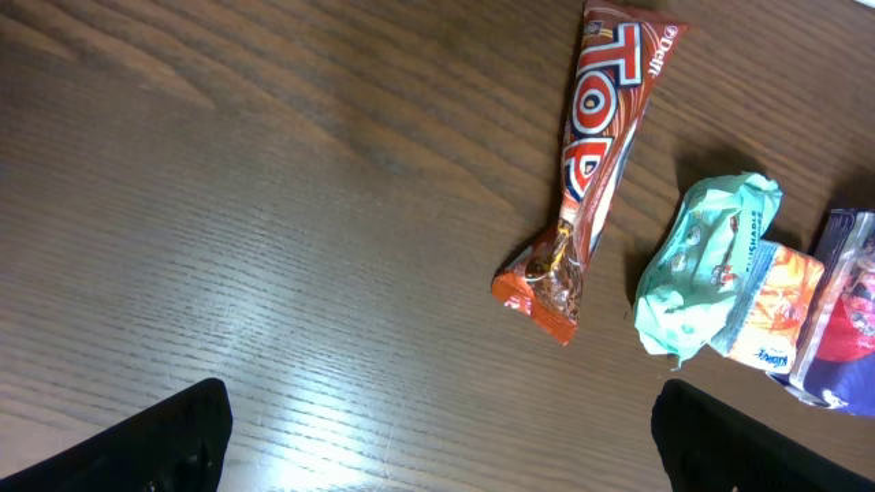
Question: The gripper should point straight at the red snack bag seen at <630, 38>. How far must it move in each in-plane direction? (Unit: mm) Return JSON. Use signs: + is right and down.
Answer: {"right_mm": 90, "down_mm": -69}

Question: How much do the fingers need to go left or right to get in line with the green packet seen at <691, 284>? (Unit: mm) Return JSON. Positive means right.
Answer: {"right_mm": 135}

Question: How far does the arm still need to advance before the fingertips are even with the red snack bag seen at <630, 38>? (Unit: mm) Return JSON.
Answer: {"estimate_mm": 161}

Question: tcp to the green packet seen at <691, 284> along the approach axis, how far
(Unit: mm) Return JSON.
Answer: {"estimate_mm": 136}

